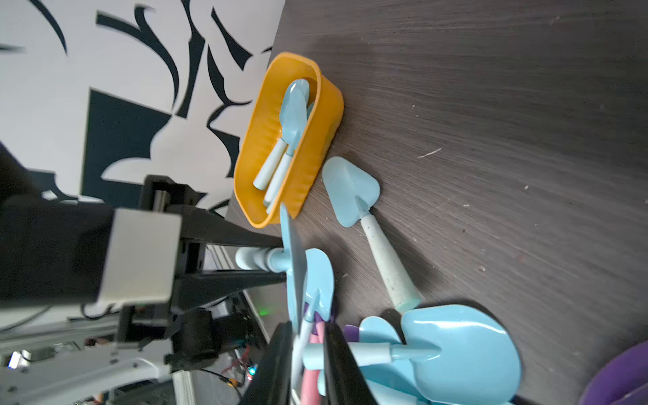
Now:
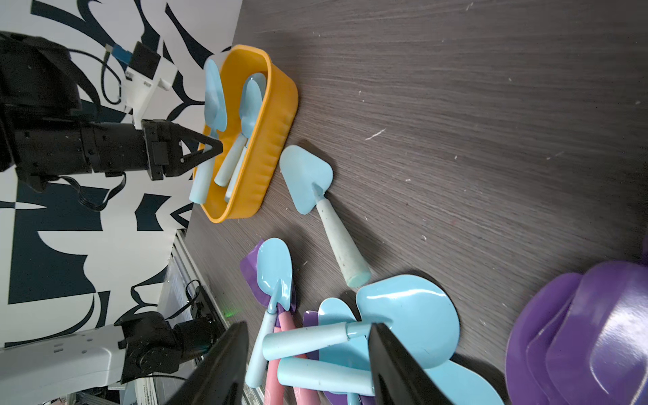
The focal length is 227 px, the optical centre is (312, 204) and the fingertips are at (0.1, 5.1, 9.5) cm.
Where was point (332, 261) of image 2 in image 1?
[375, 278]
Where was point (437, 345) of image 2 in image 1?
[492, 382]
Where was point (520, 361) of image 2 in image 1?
out of view
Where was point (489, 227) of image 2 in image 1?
[564, 268]
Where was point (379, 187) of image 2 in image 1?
[432, 208]
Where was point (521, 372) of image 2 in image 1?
out of view
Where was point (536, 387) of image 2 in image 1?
out of view
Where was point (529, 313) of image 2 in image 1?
[611, 371]
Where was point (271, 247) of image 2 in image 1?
[311, 257]
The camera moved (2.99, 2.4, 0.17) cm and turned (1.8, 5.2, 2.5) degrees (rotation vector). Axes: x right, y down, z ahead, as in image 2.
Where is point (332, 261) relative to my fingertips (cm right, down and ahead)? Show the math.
In image 1: (375, 278)
Lens distortion: small
Corrected for the turn = (375, 278) rotated by (-1.8, -5.2, -2.5) degrees = (357, 282)
Parallax in x = 357 - 332 = 25 px
Pixels from centre = 357 - 312 = 45 px
Depth = (focal length * move right - pixels from centre * move ahead) / parallax = (227 * 2.99 - 45 * 0.17) / 25 = (678.73 - 7.65) / 25 = 671.08 / 25 = 26.8 cm
Right of the camera ≈ 2.4 cm
Down from the camera ≈ 6.3 cm
From the fingertips = (right, down, depth) - fingertips = (2.4, 6.3, 26.8) - (0.1, 5.1, 9.5) = (2.3, 1.2, 17.3) cm
If I closed now, would that point be between the fingertips? no
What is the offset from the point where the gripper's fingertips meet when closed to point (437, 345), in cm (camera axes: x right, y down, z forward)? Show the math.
In image 1: (492, 382)
Lens distortion: small
Corrected for the turn = (492, 382) rotated by (-1.8, -5.2, -2.5) degrees = (472, 374)
Parallax in x = 472 - 437 = 35 px
Pixels from centre = 472 - 312 = 160 px
Depth = (focal length * move right - pixels from centre * move ahead) / parallax = (227 * 2.99 - 160 * 0.17) / 35 = (678.73 - 27.2) / 35 = 651.53 / 35 = 18.6 cm
Right of the camera ≈ 10.3 cm
Down from the camera ≈ 10.8 cm
From the fingertips = (right, down, depth) - fingertips = (10.3, 10.8, 18.6) - (0.1, 5.1, 9.5) = (10.2, 5.7, 9.1) cm
If I closed now, would that point be between the fingertips? no
